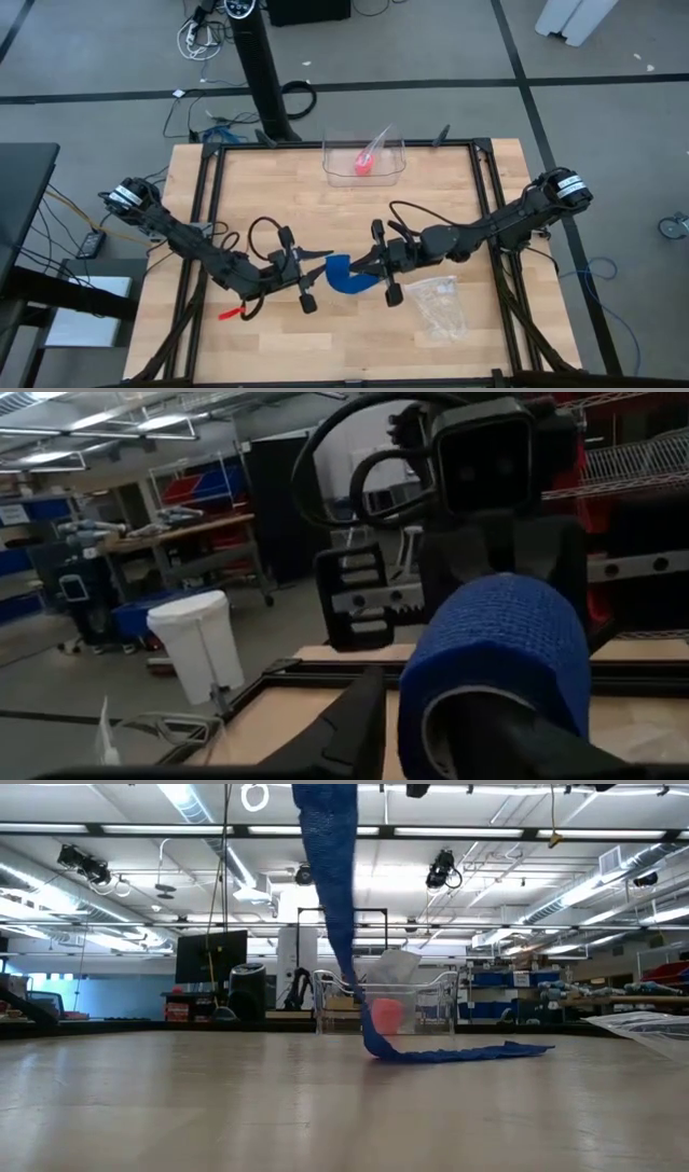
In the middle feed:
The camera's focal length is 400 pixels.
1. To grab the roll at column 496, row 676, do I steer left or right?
right
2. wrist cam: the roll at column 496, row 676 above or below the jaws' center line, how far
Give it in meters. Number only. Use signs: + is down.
-0.014
